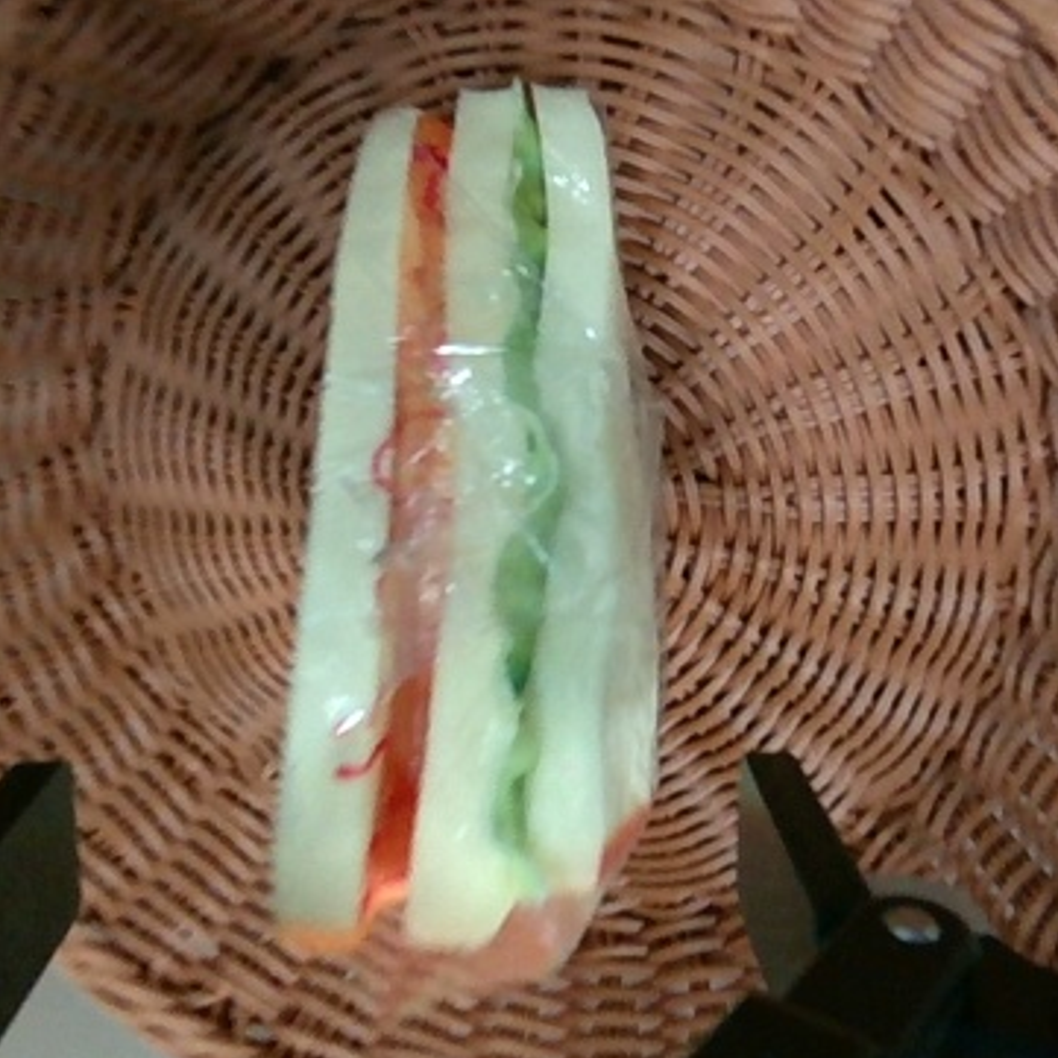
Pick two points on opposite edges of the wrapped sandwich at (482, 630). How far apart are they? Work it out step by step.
True span ≈ 15.3 cm
Edges: (445, 979), (542, 85)
Span in pixels = √((542 - 445)² + (979 - 85)²) = 899 px
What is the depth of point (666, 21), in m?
0.23
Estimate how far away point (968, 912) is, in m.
0.21
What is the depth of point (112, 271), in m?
0.26
